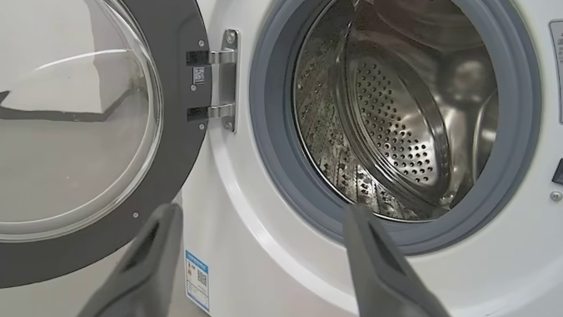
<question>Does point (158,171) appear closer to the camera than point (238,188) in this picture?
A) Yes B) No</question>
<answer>A</answer>
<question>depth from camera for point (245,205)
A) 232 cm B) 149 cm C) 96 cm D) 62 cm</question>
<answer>D</answer>
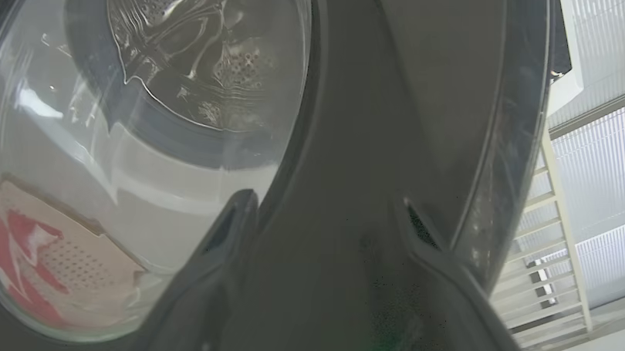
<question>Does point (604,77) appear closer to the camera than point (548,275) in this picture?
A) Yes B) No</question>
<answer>A</answer>
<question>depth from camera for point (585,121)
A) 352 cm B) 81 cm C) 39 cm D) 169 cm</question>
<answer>D</answer>
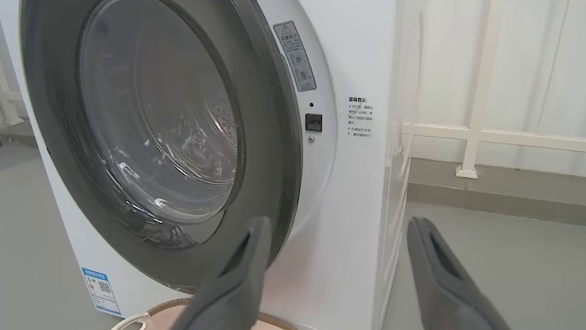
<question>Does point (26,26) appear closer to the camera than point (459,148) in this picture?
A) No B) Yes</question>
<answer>B</answer>
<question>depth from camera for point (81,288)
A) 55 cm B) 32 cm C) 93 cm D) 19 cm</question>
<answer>C</answer>
